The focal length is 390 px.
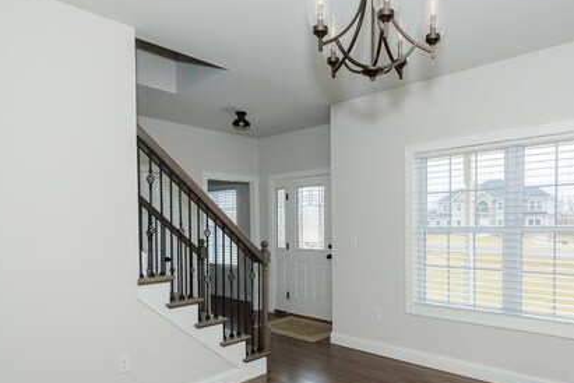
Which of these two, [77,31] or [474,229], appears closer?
[77,31]

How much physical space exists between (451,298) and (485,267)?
1.36 feet

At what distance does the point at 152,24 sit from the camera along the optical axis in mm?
2808

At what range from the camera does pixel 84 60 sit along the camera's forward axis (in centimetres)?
266

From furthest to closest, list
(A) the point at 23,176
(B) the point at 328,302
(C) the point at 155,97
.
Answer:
1. (B) the point at 328,302
2. (C) the point at 155,97
3. (A) the point at 23,176

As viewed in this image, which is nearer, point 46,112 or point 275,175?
point 46,112

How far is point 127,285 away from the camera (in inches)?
106

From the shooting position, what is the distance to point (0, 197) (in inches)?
91.8

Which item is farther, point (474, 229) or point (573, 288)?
point (474, 229)

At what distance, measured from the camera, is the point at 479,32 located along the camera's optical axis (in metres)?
2.67

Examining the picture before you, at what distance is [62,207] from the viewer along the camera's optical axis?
250cm

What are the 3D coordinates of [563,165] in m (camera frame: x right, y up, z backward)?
(2.09, 0.20, -2.74)

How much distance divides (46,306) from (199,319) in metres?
0.99

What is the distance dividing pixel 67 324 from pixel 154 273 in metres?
0.67

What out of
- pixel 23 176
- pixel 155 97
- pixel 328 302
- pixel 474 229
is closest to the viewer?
pixel 23 176

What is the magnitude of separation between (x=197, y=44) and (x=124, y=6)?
0.54m

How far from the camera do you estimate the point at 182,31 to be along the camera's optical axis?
9.47 ft

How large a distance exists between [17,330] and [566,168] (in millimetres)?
3707

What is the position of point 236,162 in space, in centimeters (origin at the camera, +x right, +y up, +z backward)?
(-69, 39, -598)

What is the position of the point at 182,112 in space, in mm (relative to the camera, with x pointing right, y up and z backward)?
(-1170, 883, -4876)

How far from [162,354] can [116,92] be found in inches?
70.1

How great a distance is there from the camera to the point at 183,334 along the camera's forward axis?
291 cm

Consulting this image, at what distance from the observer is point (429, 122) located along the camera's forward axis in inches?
138
